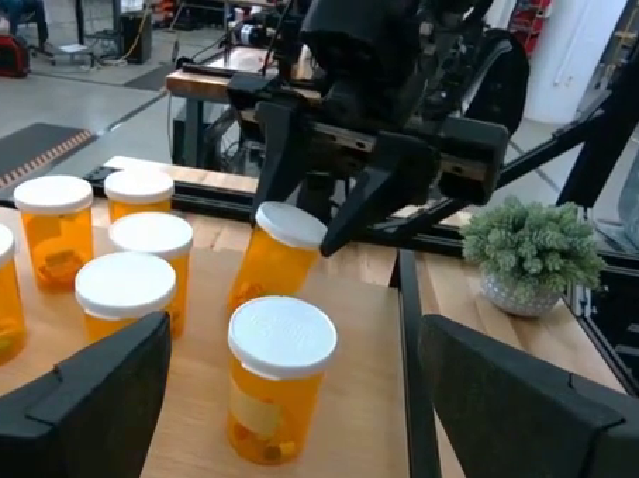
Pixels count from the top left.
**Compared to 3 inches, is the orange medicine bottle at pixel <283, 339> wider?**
no

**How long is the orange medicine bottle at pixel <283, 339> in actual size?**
I'd put the orange medicine bottle at pixel <283, 339> at 3.0 inches.

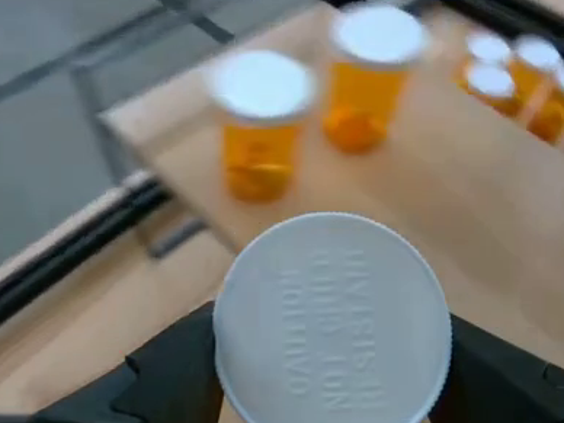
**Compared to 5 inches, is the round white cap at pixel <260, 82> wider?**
no

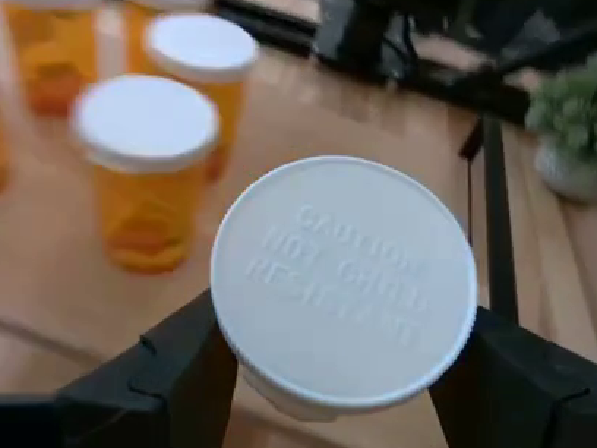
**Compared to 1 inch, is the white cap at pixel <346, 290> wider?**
yes

